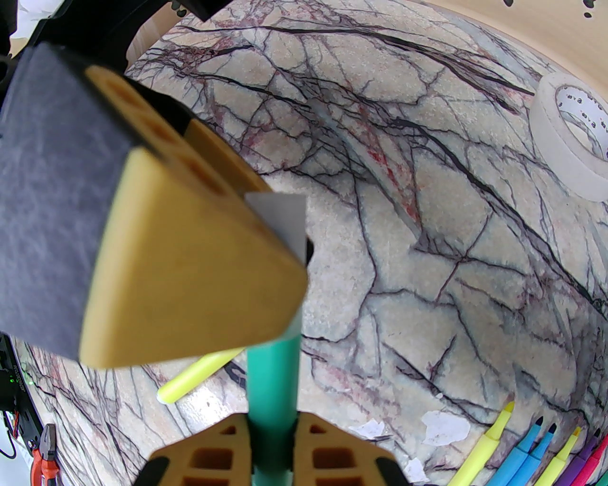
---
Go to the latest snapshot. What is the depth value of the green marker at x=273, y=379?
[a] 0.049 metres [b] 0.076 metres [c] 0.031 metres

b

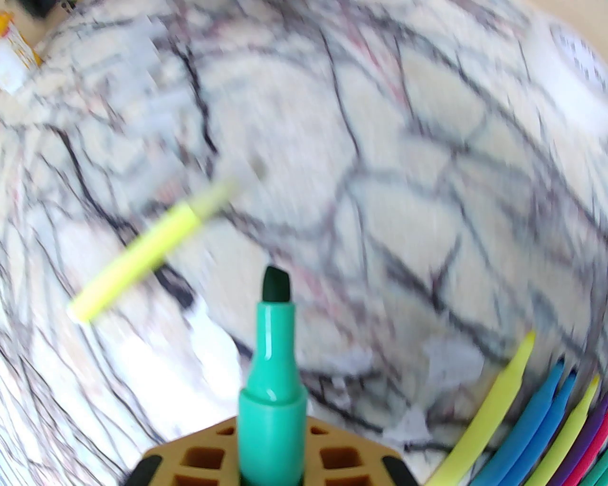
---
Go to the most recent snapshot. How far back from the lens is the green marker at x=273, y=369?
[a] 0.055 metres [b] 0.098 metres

a

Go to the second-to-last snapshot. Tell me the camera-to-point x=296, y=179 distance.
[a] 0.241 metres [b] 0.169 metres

a

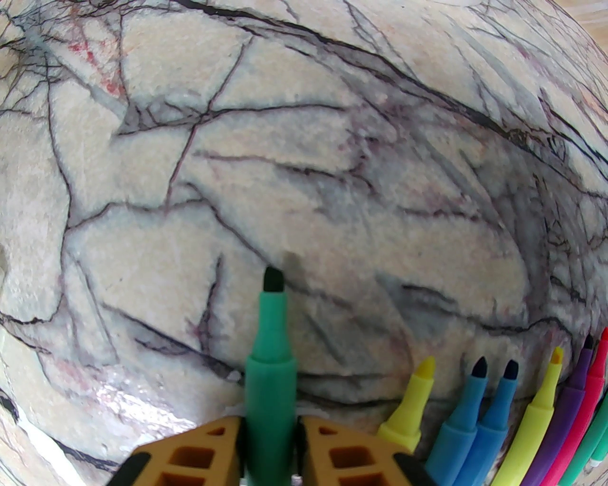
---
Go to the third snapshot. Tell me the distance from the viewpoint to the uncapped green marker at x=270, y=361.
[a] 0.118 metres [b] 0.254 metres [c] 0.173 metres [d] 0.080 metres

d

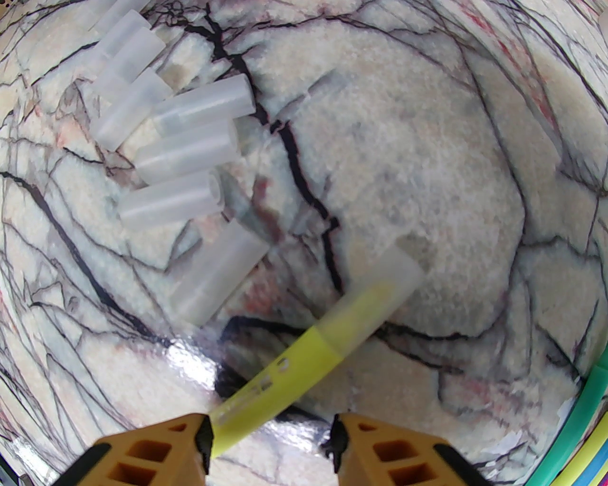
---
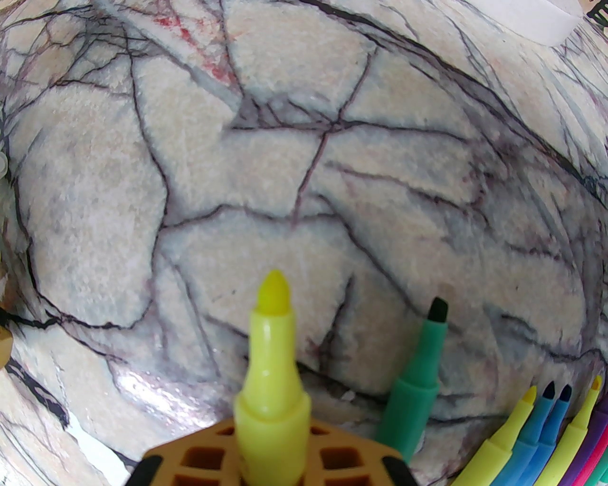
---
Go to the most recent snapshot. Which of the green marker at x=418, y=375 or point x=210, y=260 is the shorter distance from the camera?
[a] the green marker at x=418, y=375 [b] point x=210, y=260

a

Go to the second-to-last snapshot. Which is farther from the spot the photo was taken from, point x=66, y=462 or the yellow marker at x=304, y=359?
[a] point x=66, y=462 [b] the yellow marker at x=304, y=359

a

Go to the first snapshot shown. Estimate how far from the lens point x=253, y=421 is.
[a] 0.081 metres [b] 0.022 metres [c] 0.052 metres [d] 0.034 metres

a

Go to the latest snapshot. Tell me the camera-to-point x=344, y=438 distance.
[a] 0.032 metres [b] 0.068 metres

b

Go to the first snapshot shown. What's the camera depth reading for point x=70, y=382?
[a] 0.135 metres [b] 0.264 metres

b

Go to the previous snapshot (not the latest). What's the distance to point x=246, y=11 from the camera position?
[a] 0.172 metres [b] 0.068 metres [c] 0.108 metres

c

